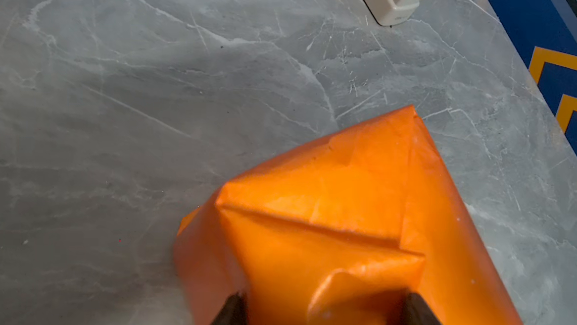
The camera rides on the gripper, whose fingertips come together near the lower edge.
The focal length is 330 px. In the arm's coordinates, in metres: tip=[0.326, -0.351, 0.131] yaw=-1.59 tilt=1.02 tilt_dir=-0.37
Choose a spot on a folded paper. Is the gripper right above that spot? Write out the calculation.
Folded paper: at (350, 244)
Going straight down, the gripper lands at: (321, 316)
Offset right in the image ≈ -0.001 m
Offset up in the image ≈ 0.016 m
Image right, in the arm's axes = (cos(yaw), sin(yaw)) = (cos(-1.59), sin(-1.59)) = (-0.019, -1.000)
Image up, in the arm's axes = (-sin(yaw), cos(yaw)) = (1.000, -0.019)
Move = offset right * image right + offset up * image up = -0.001 * (-0.019, -1.000) + 0.016 * (1.000, -0.019) = (0.016, 0.001) m
Goal = tip + move = (0.326, -0.351) + (0.016, 0.001) = (0.342, -0.350) m
Distance to move = sqrt(0.016^2 + 0.001^2) = 0.016 m
Lined up (within 0.02 m)? 0.016 < 0.02, so yes
